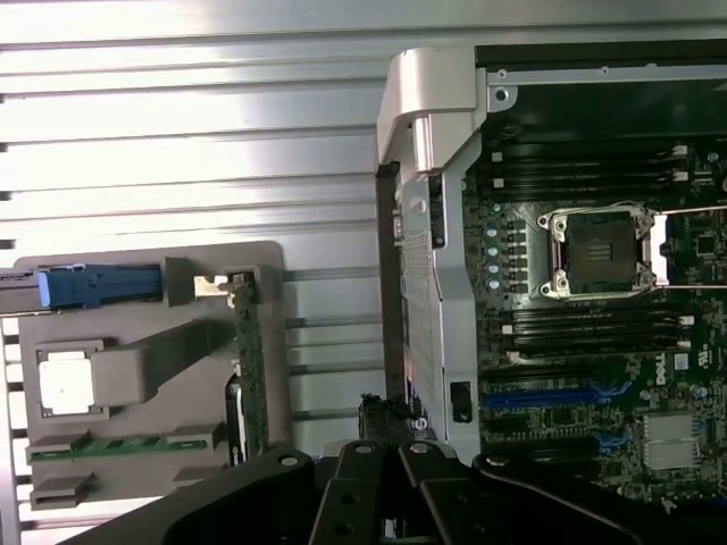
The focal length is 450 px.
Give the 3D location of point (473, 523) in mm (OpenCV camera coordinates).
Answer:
(19, 42, 76)

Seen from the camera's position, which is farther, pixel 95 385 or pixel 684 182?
pixel 684 182

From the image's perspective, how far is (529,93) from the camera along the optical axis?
0.737 ft

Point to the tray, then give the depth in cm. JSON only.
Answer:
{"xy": [216, 405], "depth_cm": 37.4}

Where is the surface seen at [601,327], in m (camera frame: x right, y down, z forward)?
(0.196, 0.041, 0.365)

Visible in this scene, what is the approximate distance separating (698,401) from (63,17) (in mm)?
619

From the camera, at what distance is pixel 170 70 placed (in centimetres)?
37.0

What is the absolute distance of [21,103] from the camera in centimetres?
36.8

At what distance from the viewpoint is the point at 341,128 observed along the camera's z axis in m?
0.376

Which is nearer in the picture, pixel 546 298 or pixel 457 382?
pixel 457 382

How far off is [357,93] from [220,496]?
0.351m

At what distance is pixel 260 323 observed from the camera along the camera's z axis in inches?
14.73

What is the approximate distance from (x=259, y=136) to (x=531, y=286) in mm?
257

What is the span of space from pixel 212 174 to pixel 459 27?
9.48 inches

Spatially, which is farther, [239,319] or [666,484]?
[666,484]

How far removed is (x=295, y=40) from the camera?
0.372 metres

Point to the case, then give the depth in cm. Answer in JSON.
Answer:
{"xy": [427, 136], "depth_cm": 21.6}

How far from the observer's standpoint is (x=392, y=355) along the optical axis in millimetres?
366

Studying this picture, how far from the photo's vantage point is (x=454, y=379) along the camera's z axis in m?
0.214
